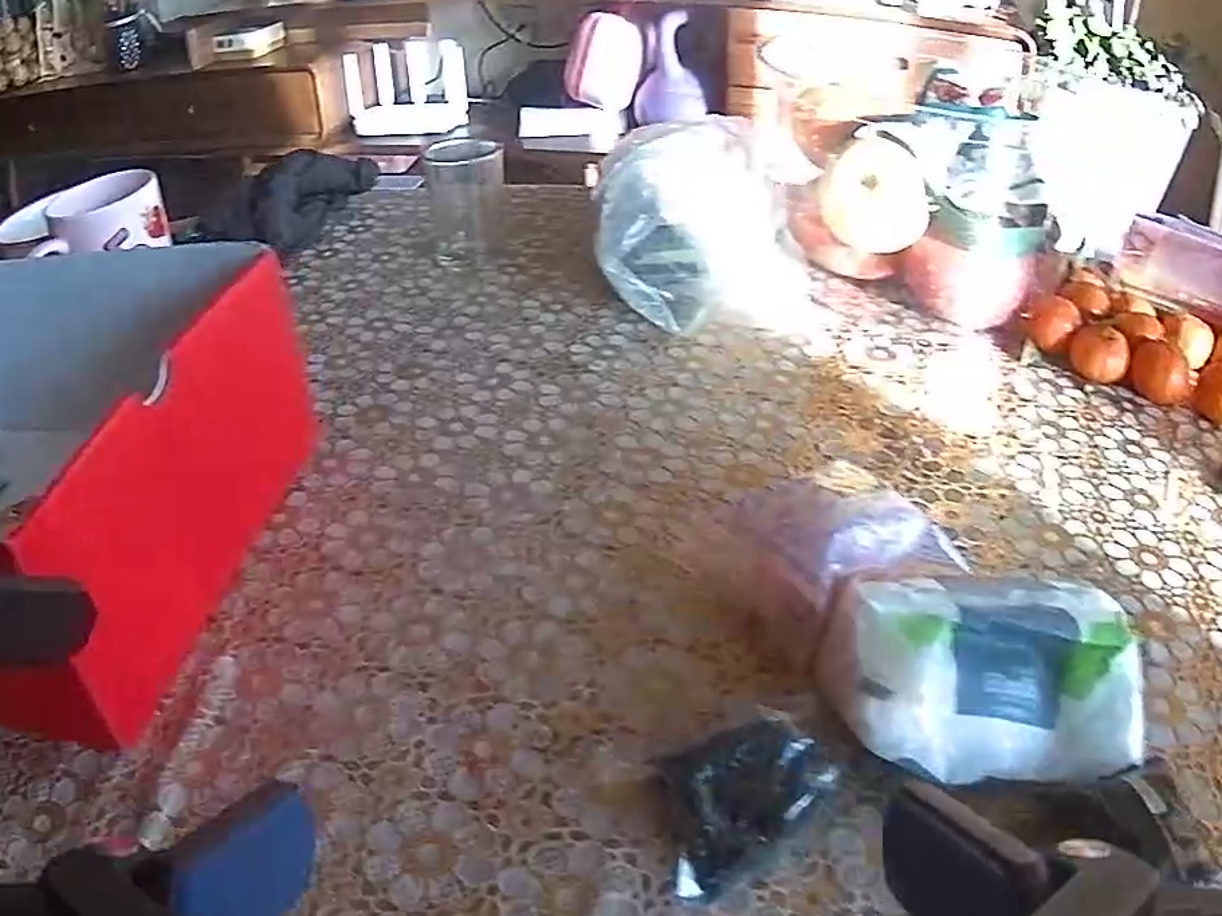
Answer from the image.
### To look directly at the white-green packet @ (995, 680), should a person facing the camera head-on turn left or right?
left

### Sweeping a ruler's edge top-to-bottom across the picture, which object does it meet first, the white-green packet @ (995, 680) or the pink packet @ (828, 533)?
the pink packet

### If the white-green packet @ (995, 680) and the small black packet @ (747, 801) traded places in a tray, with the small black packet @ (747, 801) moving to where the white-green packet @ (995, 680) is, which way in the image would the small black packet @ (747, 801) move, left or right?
right

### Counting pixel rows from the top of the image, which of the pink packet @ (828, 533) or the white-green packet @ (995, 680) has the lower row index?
the pink packet

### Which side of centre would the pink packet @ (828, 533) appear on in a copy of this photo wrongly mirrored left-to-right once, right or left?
left

